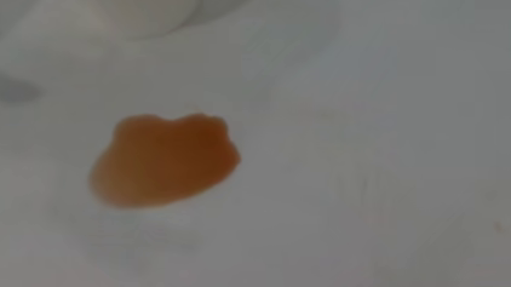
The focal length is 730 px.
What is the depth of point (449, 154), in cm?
29.0
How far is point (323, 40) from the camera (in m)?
0.341
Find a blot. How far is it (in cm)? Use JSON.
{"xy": [159, 162], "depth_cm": 30.6}
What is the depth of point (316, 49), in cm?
33.8
